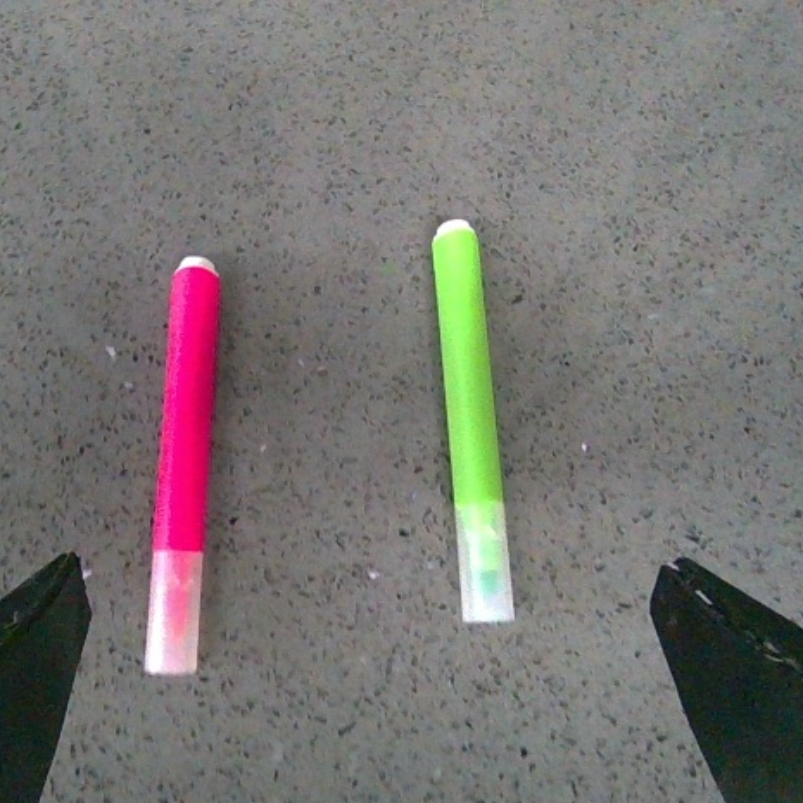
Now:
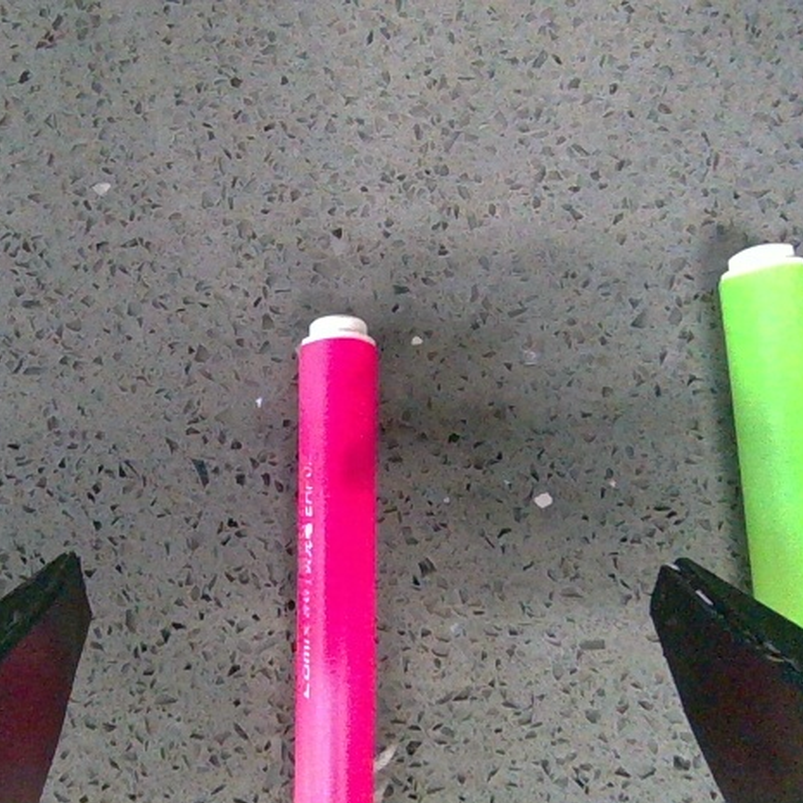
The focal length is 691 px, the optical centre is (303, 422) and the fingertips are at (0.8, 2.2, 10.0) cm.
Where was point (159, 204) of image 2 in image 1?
[96, 199]
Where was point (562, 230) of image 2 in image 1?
[341, 217]
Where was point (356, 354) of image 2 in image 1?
[203, 277]
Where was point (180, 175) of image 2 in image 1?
[109, 183]
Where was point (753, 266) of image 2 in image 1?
[444, 232]
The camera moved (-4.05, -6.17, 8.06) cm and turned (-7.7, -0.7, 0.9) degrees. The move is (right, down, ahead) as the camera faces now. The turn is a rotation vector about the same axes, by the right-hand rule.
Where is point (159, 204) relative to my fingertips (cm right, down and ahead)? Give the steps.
Match in image 1: (96, 199)
Lens distortion: small
Without the rotation = (96, 199) rotated by (7.7, 0.7, -0.9) degrees = (90, 96)
Parallax in y = 96 - 204 = -108 px
Pixels from centre = 96 - 422 = -326 px
Depth = (focal length * move down - pixels from centre * move ahead) / parallax = (691 * (-6.17) - (-326) * 8.06) / (-108) = (-4263.47 - (-2627.56)) / (-108) = -1635.91 / (-108) = 15.1 cm
Right of the camera = (x - centre x) * depth / focal length = (159 - 303) * 15.1 / 691 = -3.1 cm
Down from the camera = (y - centre y) * depth / focal length = (204 - 422) * 15.1 / 691 = -4.8 cm
Offset = (right, down, depth) - fingertips = (-3.1, -4.8, 15.1) - (0.8, 2.2, 10.0) = (-3.9, -7.0, 5.1) cm
Between the fingers? no
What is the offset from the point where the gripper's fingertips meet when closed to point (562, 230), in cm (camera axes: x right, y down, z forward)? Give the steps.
Match in image 1: (341, 217)
Lens distortion: small
Without the rotation = (341, 217) rotated by (7.7, 0.7, -0.9) degrees = (348, 110)
Parallax in x = 348 - 562 = -214 px
Pixels from centre = 348 - 303 = 45 px
Depth = (focal length * move right - pixels from centre * move ahead) / parallax = (691 * (-4.05) - 45 * 8.06) / (-214) = (-2798.55 - 362.7) / (-214) = -3161.25 / (-214) = 14.8 cm
Right of the camera = (x - centre x) * depth / focal length = (562 - 303) * 14.8 / 691 = 5.5 cm
Down from the camera = (y - centre y) * depth / focal length = (230 - 422) * 14.8 / 691 = -4.1 cm
Offset = (right, down, depth) - fingertips = (5.5, -4.1, 14.8) - (0.8, 2.2, 10.0) = (4.7, -6.3, 4.8) cm
Between the fingers? no
